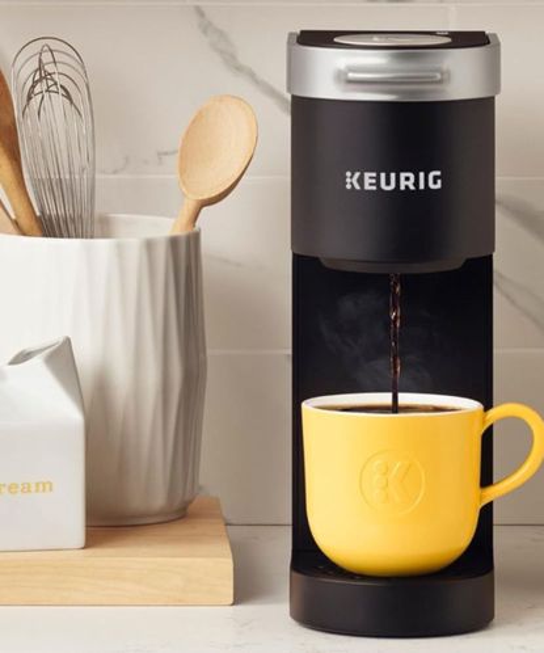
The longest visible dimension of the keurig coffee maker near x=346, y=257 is 0.3 metres.
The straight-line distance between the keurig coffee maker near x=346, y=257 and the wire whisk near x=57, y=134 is 0.3 metres.
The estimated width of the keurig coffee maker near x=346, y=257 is 0.1 metres.
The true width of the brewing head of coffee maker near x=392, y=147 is 0.1 metres.
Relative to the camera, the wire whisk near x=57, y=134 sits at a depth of 1.5 metres.
